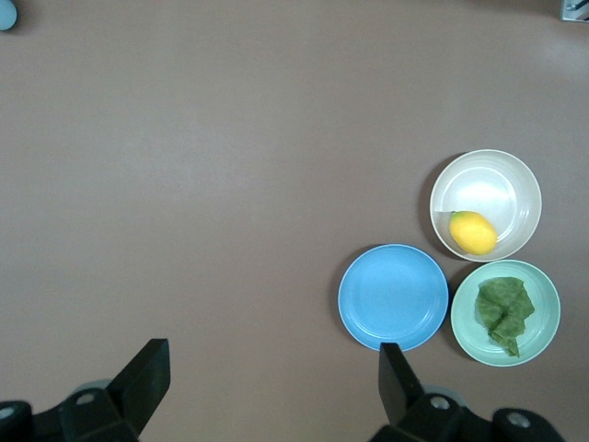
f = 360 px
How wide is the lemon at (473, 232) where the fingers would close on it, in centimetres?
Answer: That'd be about 6.2 cm.
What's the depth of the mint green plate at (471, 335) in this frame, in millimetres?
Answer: About 654 mm.
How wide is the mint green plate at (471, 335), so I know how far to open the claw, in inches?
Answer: Approximately 7.7 in.
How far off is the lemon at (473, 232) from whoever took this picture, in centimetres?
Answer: Maybe 58.7 cm.
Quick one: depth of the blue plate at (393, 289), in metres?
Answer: I'd estimate 0.655 m.
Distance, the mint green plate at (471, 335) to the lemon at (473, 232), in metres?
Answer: Straight line: 0.206 m.
